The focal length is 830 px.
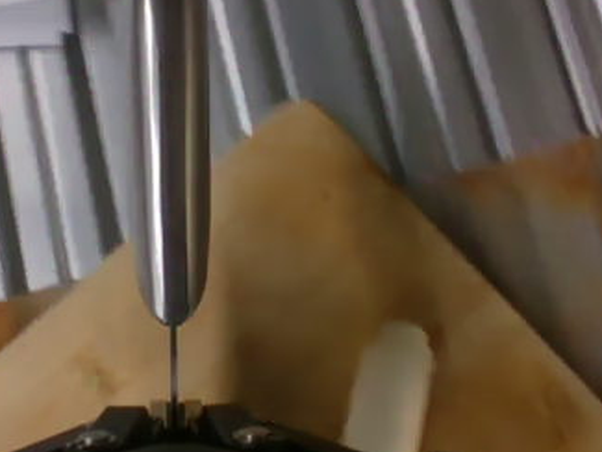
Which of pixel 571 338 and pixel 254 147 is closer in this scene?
pixel 254 147

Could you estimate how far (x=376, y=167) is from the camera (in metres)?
0.324

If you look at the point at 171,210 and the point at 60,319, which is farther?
the point at 60,319

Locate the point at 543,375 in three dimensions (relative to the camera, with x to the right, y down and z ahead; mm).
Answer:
(87, 53, 322)

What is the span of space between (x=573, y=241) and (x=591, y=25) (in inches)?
3.67

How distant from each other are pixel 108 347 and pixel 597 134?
215 millimetres

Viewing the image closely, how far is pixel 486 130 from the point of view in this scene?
1.160 feet

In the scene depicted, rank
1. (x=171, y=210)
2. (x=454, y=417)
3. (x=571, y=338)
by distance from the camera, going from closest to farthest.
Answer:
(x=171, y=210) < (x=454, y=417) < (x=571, y=338)

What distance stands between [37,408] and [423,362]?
13.6 cm

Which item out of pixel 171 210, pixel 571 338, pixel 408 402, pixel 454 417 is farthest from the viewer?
pixel 571 338

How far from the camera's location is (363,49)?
0.352 metres

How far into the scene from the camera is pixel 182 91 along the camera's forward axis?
5.97 inches

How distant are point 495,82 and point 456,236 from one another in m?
0.068

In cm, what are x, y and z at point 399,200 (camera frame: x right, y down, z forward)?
(3.7, -1.0, 32.2)

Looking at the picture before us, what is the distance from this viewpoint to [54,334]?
0.971ft

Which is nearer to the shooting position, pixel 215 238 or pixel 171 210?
pixel 171 210

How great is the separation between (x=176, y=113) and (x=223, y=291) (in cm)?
16.2

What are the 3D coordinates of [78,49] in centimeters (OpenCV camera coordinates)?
(-9.1, -7.3, 33.4)

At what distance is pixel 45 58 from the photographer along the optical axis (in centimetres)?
33.1

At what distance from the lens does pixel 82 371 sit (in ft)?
0.970

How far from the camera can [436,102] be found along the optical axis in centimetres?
35.2

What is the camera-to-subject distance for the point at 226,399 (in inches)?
11.86

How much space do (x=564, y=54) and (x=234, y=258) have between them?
0.545ft
